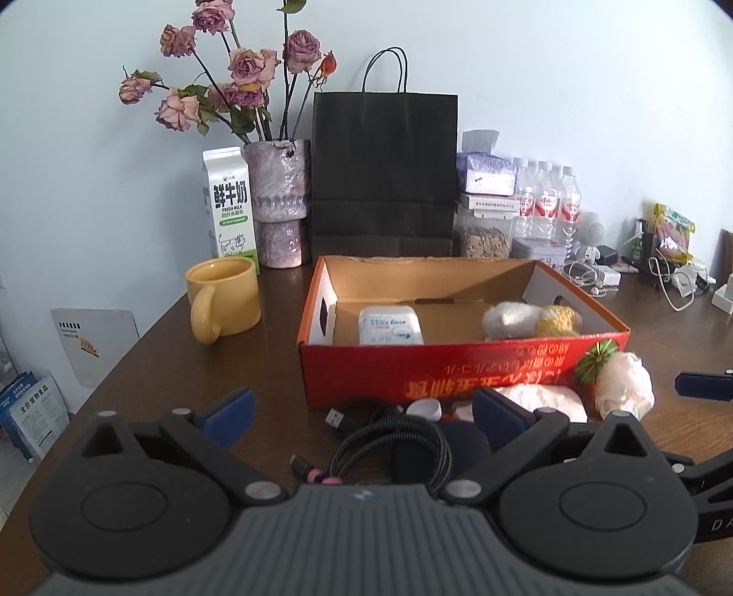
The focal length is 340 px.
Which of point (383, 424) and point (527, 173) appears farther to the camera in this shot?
point (527, 173)

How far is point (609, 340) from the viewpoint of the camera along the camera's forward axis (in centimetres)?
27.2

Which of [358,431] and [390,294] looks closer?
[358,431]

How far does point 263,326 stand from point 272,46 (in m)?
0.565

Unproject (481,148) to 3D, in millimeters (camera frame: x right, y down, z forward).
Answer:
(212, -286, 548)

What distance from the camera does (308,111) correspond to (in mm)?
585

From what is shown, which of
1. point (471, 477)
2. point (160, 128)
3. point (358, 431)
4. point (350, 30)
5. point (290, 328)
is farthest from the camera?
point (160, 128)

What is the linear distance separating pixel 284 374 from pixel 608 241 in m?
0.826

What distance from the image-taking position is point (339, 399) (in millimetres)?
285

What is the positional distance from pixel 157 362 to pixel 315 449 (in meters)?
0.232

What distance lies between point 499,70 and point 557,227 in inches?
14.29

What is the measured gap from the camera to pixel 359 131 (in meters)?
0.533

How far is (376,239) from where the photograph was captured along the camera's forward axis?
0.605m

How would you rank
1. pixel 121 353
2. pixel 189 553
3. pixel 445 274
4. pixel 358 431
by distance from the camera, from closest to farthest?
pixel 189 553 < pixel 358 431 < pixel 445 274 < pixel 121 353

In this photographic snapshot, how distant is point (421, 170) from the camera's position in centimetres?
55.0

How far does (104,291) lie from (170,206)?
1.201 feet

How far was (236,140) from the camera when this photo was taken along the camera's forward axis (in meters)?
0.623

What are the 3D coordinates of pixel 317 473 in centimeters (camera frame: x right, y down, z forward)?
(-3.1, 11.3, 21.1)

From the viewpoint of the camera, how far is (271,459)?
24.3cm

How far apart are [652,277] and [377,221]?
26.89 inches

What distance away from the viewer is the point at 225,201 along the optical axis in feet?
1.698

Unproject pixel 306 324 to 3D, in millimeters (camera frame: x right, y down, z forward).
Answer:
(-49, 15, 288)

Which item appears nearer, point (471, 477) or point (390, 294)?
point (471, 477)
